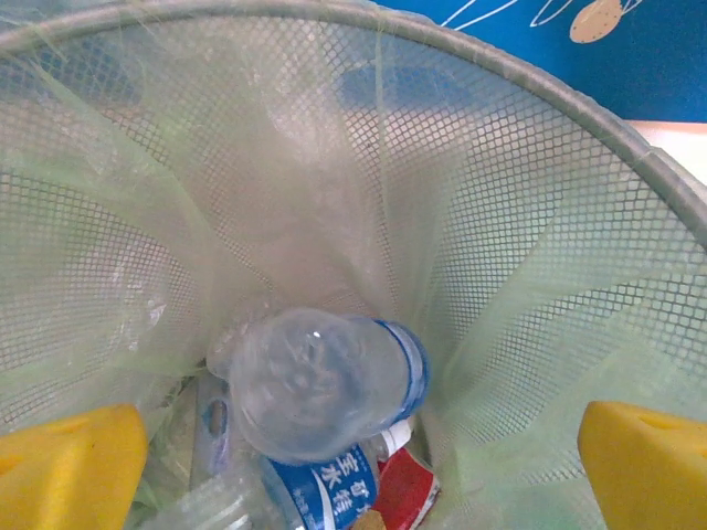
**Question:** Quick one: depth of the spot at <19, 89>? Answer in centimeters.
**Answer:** Depth: 13.8 cm.

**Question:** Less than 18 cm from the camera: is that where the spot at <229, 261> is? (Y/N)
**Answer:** N.

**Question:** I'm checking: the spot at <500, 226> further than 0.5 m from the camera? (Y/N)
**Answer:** N.

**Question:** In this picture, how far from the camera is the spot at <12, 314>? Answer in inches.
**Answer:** Approximately 6.5 in.

